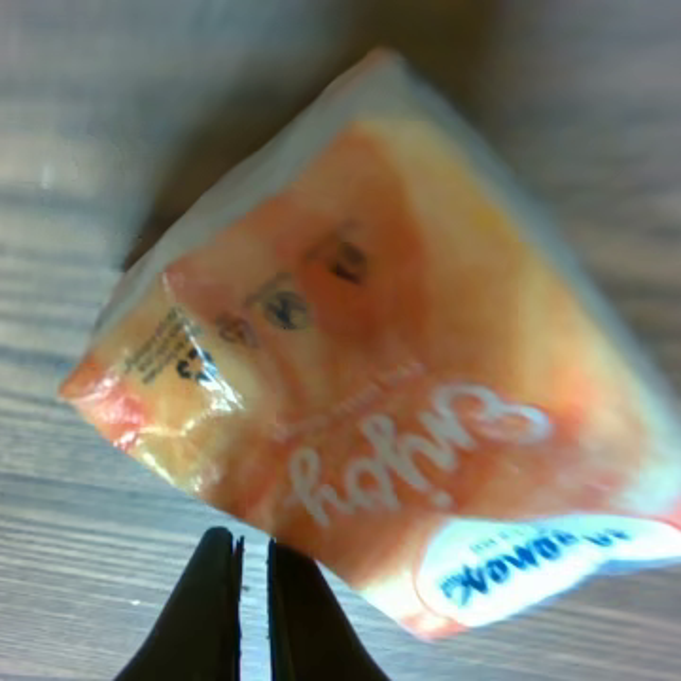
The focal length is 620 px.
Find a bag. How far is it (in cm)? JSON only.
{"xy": [366, 367], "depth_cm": 7.6}
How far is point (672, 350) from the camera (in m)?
0.087
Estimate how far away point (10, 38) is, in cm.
7.2
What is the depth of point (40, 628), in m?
0.163
